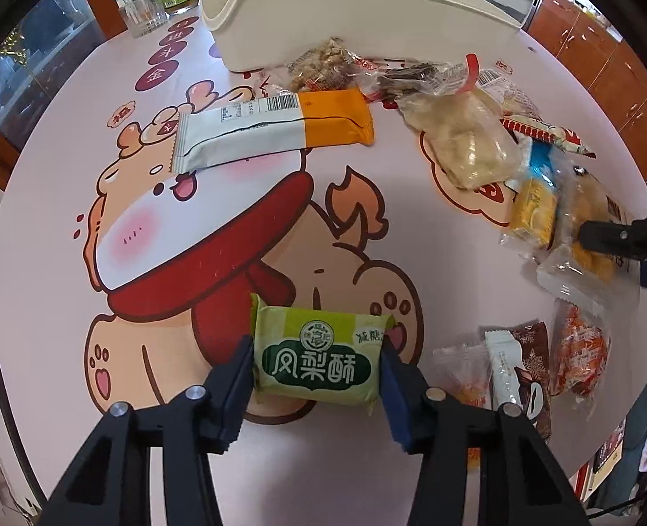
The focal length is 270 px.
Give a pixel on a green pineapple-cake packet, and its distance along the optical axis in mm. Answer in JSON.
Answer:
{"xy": [318, 356], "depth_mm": 105}

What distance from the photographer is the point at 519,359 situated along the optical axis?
0.365 feet

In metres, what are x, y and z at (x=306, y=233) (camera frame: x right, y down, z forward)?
(-0.009, -0.016, 0.144)

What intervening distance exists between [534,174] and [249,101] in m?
0.21

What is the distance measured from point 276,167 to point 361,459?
17.2cm

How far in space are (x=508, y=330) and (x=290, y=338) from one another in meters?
0.13

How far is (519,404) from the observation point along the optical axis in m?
0.10

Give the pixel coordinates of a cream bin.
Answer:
(357,16)

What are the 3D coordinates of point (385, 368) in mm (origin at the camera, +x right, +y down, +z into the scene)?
(24, 41, 97)

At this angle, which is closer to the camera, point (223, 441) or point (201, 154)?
point (223, 441)

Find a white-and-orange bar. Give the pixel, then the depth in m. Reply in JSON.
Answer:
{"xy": [269, 128], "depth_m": 0.144}

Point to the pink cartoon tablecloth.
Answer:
[72,284]

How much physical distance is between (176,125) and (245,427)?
0.718ft

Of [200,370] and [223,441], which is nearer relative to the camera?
[223,441]

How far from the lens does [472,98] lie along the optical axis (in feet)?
0.48

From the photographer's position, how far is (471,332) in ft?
0.42

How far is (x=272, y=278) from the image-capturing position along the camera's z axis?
13.6 cm

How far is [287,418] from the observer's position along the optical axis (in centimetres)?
11.4

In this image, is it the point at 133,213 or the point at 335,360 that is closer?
the point at 335,360

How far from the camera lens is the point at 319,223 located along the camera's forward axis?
0.15 m

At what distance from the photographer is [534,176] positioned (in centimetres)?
14.8
